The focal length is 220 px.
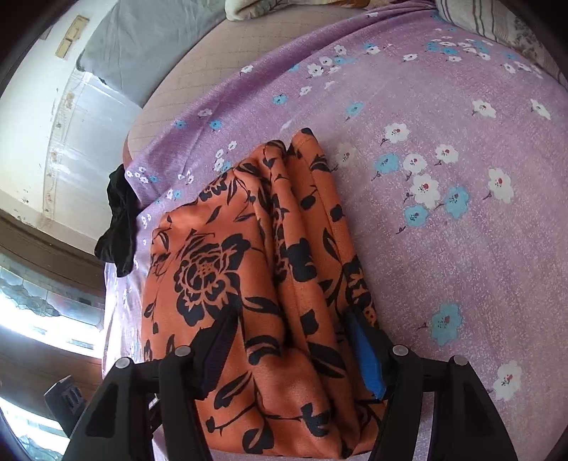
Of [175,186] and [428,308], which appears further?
[175,186]

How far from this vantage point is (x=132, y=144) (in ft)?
1.308

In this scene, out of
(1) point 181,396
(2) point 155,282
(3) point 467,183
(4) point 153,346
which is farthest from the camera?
(2) point 155,282

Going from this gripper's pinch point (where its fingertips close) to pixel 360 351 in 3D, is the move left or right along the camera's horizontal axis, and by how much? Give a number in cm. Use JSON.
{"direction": "right", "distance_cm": 3.1}

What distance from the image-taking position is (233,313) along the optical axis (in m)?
0.110

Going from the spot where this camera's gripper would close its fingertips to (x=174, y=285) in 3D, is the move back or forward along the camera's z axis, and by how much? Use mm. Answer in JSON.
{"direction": "forward", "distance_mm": 28}

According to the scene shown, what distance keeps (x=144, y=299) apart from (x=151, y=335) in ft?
0.189

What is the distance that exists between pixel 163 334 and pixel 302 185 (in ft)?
0.526

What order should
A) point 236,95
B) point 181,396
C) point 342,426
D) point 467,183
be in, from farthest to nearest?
point 236,95 → point 467,183 → point 342,426 → point 181,396

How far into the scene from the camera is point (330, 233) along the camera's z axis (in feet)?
0.419

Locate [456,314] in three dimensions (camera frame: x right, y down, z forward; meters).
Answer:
(0.094, 0.036, 0.091)

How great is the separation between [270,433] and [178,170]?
0.511 metres

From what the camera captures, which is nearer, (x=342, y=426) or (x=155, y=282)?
(x=342, y=426)

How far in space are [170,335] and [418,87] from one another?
32.2 cm

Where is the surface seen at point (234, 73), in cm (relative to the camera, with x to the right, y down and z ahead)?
(-9.3, -30.5, 27.8)

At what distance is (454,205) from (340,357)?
11.5 centimetres

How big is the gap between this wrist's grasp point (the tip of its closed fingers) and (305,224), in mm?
53

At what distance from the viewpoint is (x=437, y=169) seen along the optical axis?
0.395 ft

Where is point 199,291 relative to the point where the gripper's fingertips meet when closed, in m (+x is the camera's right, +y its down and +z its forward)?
(-0.061, -0.008, 0.009)

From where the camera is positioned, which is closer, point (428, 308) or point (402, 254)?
point (428, 308)

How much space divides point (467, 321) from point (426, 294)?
0.103 feet

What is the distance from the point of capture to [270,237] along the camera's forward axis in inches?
5.52

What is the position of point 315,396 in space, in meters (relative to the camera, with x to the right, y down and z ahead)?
(0.013, 0.067, 0.083)

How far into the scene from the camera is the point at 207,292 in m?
0.134

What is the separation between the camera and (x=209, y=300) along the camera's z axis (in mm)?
132

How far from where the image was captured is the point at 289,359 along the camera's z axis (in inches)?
3.81

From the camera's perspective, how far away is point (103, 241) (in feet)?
1.673
